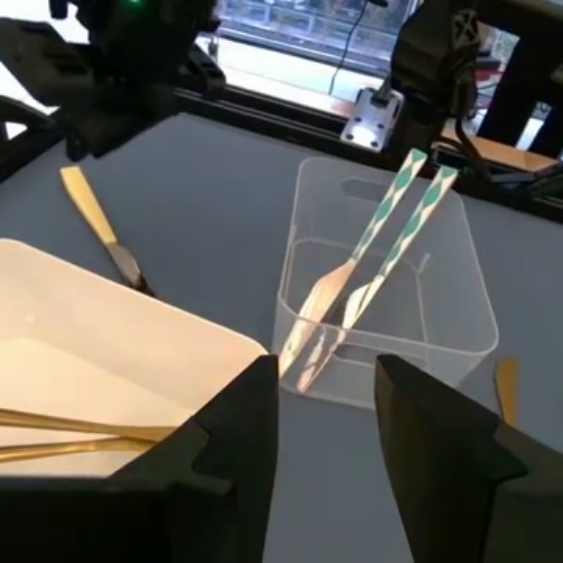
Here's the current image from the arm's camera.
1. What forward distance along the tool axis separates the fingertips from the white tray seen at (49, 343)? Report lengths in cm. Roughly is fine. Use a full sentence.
The forward offset of the white tray seen at (49, 343) from the gripper's fingertips along the approach axis is 21 centimetres.
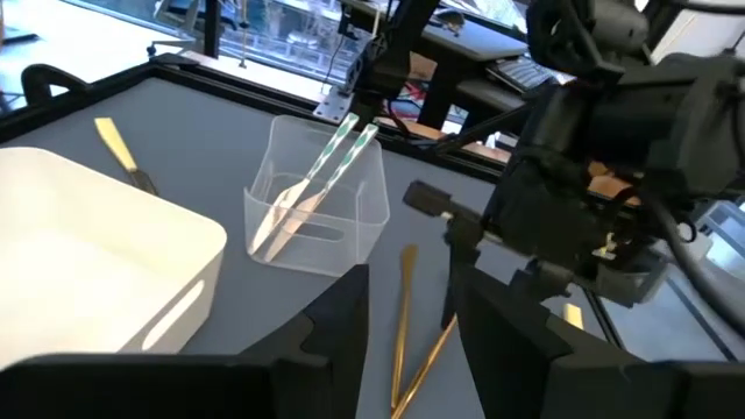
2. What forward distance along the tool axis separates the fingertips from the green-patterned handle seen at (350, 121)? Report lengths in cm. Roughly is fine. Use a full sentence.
The forward offset of the green-patterned handle seen at (350, 121) from the gripper's fingertips along the approach axis is 40 centimetres.
